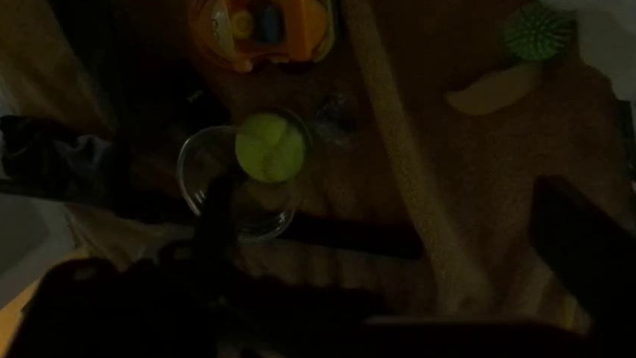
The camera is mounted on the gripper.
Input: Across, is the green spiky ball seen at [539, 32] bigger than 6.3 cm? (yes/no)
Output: No.
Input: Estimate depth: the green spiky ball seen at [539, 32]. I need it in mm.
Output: Maybe 350 mm.
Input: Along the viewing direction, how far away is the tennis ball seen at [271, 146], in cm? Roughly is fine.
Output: Roughly 45 cm.
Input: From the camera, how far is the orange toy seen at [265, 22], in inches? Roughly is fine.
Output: I'd say 16 in.
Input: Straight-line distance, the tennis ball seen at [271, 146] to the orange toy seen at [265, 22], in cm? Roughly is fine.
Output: 11 cm
